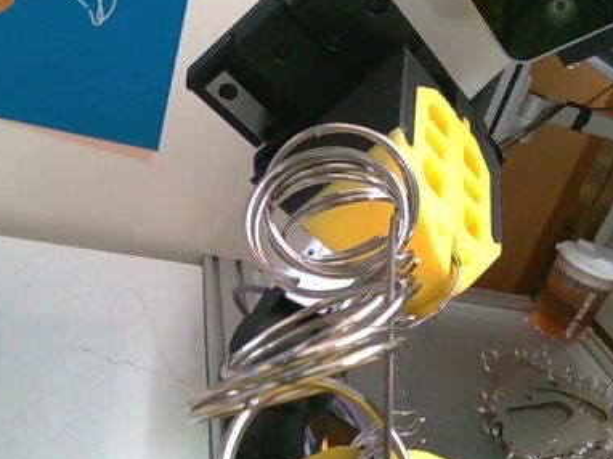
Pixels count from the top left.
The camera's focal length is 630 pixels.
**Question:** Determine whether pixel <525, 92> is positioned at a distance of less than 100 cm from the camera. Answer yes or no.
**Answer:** yes

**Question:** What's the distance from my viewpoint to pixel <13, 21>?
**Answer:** about 65.6 cm

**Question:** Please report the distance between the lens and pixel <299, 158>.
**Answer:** about 15.9 cm

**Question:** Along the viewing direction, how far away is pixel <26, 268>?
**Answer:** about 68.6 cm

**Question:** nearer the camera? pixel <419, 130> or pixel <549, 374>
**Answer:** pixel <419, 130>

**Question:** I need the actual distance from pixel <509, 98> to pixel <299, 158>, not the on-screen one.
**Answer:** about 64.5 cm

